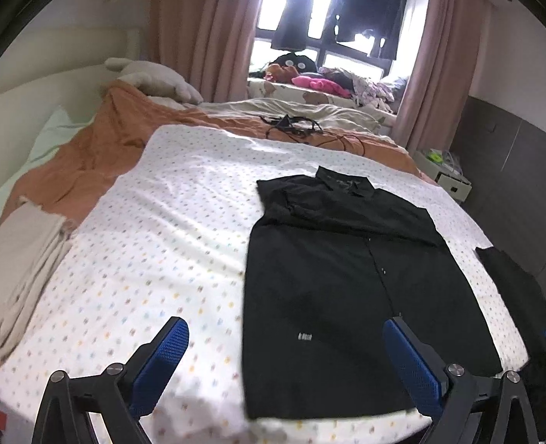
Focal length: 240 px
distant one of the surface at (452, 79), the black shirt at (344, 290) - The surface at (452, 79)
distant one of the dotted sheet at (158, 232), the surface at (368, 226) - The surface at (368, 226)
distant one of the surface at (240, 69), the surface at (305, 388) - The surface at (240, 69)
